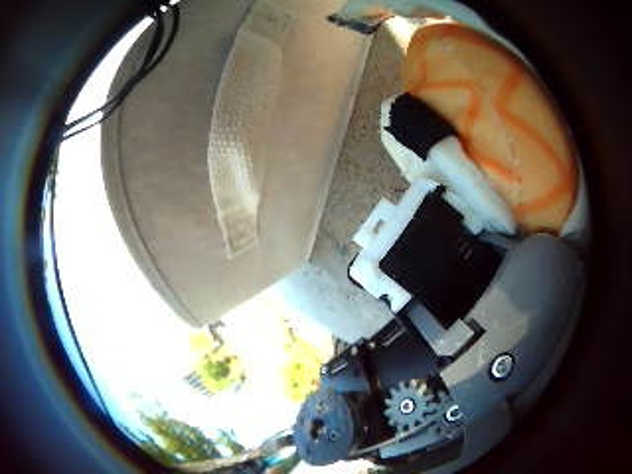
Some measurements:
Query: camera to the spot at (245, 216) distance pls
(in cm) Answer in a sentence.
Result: In camera coordinates, the spot at (245, 216) has a depth of 8.5 cm.
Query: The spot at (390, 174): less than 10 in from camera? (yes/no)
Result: yes
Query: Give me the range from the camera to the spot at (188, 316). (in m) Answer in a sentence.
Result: The spot at (188, 316) sits 0.082 m from the camera.
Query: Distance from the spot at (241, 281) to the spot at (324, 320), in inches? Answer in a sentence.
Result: Between the spot at (324, 320) and the spot at (241, 281), the distance is 8.4 in.
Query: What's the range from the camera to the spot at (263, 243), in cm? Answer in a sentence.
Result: From where the picture was taken, the spot at (263, 243) is about 11.5 cm away.
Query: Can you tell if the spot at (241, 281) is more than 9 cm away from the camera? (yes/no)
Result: yes
